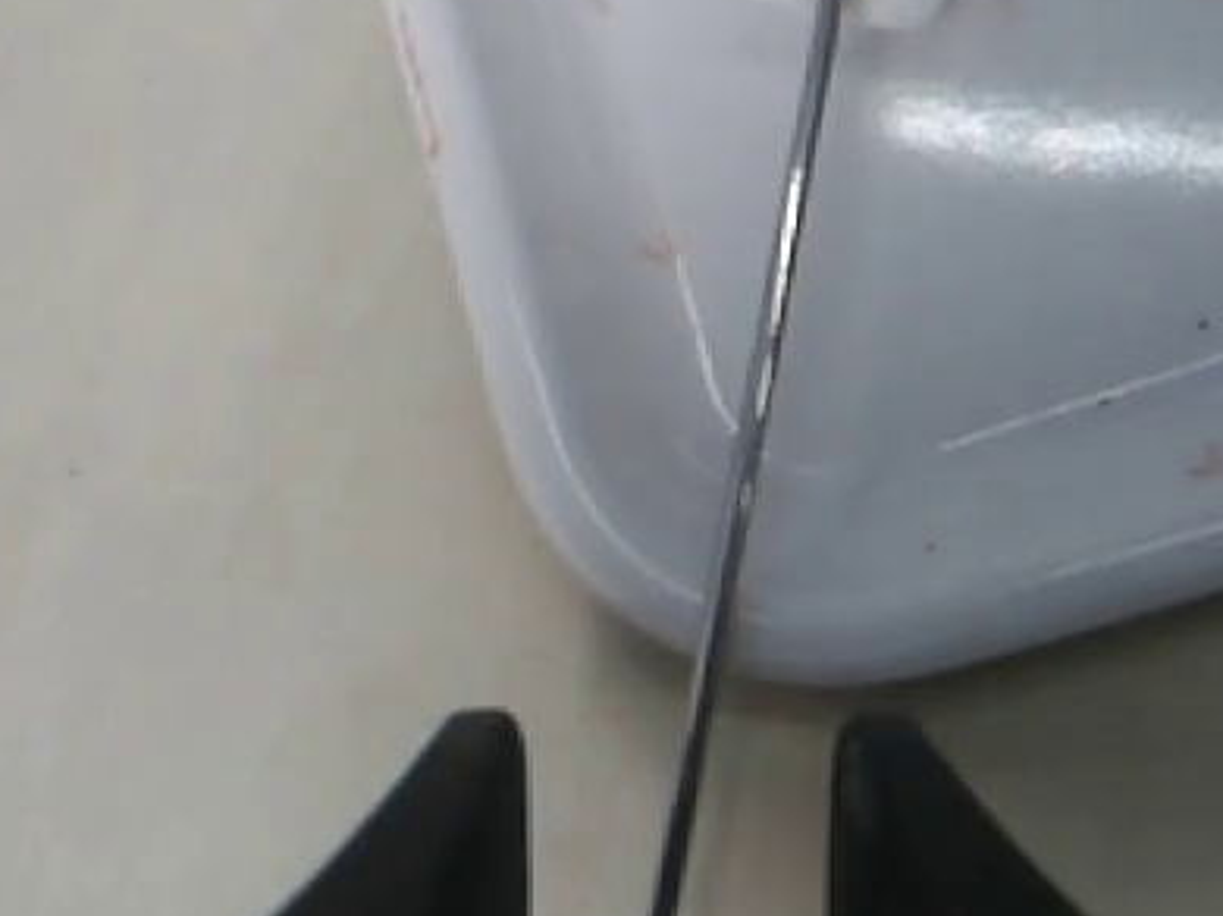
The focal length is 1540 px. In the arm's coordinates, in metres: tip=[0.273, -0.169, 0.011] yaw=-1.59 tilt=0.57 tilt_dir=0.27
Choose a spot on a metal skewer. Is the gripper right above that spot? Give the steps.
Metal skewer: pixel (751, 434)
Going straight down, the gripper lands at: (730, 801)
Gap right in the picture ≈ 0.002 m
Gap up in the picture ≈ 0.035 m
Picture right, in the arm's axes = (cos(yaw), sin(yaw)) = (cos(-1.59), sin(-1.59)) = (-0.019, -1.000)
Picture up, in the arm's axes = (-sin(yaw), cos(yaw)) = (1.000, -0.019)
Move = gap right * picture right + gap up * picture up = 0.002 * (-0.019, -1.000) + 0.035 * (1.000, -0.019) = (0.035, -0.003) m
New position = tip + move = (0.273, -0.169) + (0.035, -0.003) = (0.308, -0.172) m
Length of the move = sqrt(0.035^2 + (-0.003)^2) = 0.035 m
Lined up (within 0.02 m)? 0.035 >= 0.02, so no
